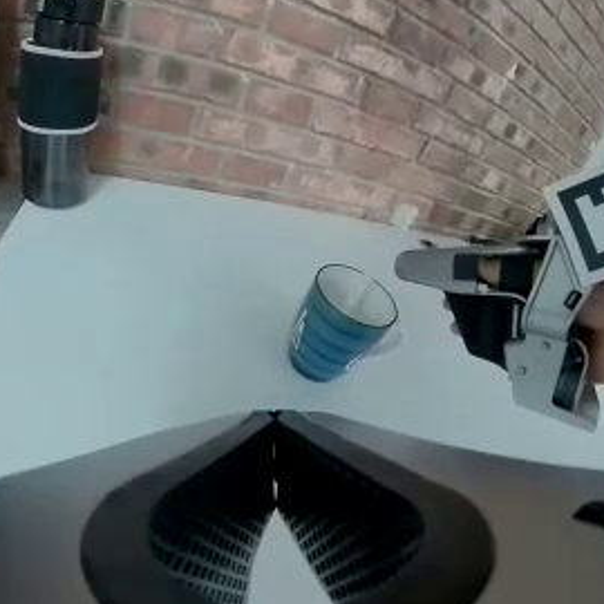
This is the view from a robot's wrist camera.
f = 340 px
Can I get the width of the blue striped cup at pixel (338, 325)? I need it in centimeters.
7.0cm
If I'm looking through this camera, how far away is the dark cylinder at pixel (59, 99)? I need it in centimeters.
29.6cm
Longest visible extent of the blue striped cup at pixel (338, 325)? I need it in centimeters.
10.6cm
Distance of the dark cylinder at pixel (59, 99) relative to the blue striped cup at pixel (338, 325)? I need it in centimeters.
34.6cm
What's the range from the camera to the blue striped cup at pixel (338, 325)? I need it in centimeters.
25.1cm
